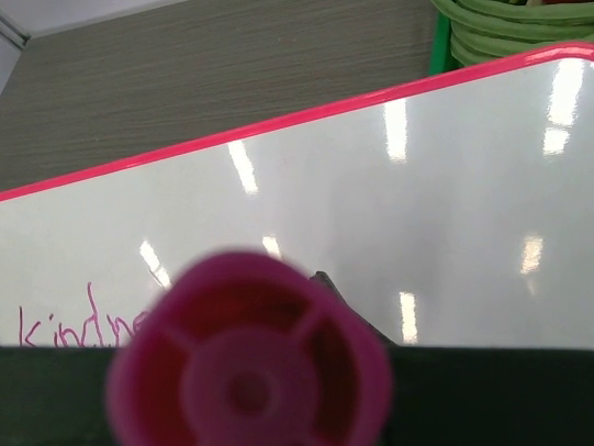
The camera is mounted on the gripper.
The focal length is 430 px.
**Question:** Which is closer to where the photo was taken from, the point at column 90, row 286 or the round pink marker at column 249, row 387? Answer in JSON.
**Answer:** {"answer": "round pink marker at column 249, row 387"}

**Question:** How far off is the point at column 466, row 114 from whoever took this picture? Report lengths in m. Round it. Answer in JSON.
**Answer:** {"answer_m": 0.18}

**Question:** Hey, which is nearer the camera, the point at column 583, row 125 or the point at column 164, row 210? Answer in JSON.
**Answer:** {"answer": "point at column 583, row 125"}

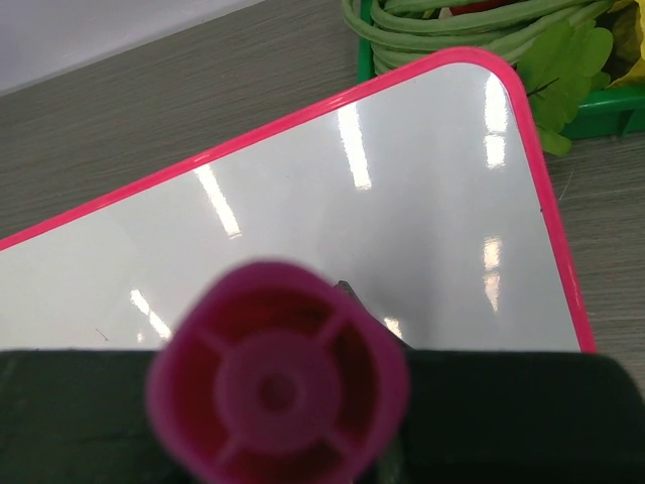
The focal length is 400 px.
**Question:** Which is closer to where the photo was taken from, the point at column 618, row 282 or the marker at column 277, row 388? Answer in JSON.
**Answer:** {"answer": "marker at column 277, row 388"}

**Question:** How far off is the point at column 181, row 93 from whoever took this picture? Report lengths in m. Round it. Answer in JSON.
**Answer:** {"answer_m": 0.49}

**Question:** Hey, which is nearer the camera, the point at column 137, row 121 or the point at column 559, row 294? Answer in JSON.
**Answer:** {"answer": "point at column 559, row 294"}

